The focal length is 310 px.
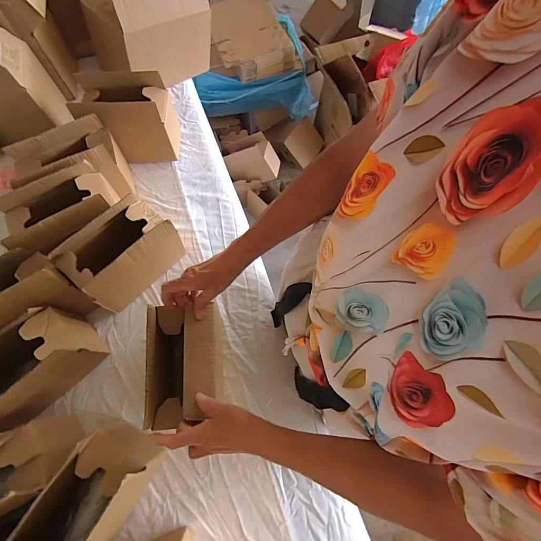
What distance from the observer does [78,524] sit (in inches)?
17.45

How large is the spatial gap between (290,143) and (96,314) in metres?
1.196

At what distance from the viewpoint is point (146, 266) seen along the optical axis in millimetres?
564

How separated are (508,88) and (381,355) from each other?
0.196m

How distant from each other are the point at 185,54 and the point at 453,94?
2.933 feet

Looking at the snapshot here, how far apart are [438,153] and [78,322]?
589 millimetres

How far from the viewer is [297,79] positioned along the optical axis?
1340 millimetres

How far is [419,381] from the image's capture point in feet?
0.663

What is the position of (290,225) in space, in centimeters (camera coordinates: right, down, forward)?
(2.7, -6.3, 42.6)

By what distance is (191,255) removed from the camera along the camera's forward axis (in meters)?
0.667

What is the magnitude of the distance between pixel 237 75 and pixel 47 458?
1.379 m

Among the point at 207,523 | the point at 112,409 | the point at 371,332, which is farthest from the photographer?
the point at 112,409

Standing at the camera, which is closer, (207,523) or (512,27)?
(512,27)

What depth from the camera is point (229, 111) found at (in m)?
1.436

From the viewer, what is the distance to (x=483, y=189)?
16.3cm

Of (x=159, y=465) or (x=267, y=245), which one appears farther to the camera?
(x=159, y=465)

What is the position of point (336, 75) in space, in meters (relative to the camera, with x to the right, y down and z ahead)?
(0.264, -0.778, 1.199)

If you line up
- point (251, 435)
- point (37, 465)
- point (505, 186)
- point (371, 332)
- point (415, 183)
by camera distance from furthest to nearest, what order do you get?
point (37, 465)
point (251, 435)
point (371, 332)
point (415, 183)
point (505, 186)

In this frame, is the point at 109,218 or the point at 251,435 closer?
the point at 251,435

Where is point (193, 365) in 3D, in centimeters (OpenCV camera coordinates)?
(-11.7, 14.2, 47.5)

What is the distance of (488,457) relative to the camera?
0.629ft

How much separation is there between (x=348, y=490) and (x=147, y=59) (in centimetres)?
99.7

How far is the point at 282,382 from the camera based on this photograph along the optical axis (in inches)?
23.64
